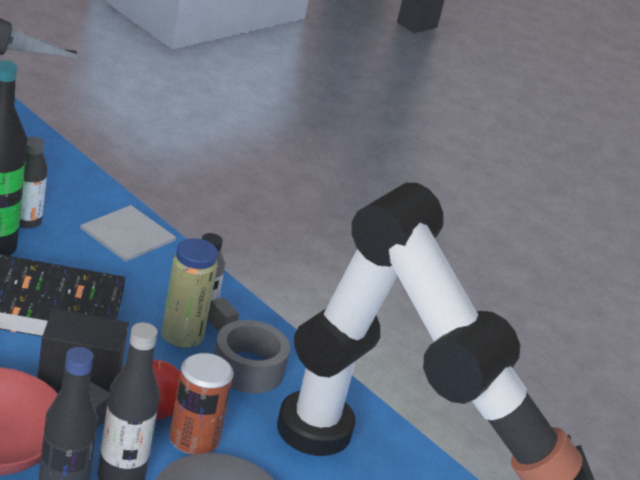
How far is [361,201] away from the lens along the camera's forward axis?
3.919 m

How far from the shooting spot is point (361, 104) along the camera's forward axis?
171.95 inches

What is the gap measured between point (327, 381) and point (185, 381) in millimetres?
186

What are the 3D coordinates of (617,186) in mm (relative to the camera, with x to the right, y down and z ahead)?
(854, -154, 4254)

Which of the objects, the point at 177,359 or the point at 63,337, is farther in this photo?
the point at 177,359

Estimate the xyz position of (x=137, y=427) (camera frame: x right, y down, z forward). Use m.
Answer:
(-0.218, 0.224, 1.774)

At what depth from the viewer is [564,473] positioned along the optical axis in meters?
1.693

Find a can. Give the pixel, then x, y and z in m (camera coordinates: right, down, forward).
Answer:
[201, 403], at (-0.148, 0.205, 1.857)

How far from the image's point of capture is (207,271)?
201.5cm

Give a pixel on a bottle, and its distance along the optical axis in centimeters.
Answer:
(70,423), 169.2 centimeters

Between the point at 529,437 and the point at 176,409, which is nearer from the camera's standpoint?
the point at 529,437

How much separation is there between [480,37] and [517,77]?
0.880 feet

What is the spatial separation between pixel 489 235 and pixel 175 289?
1978 millimetres

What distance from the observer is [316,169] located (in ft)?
13.157

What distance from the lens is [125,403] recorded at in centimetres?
175.4

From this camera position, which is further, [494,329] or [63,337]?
[63,337]

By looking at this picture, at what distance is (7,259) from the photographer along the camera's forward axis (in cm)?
212.8

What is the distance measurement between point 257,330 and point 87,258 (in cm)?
30.9

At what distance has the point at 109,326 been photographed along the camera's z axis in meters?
1.949
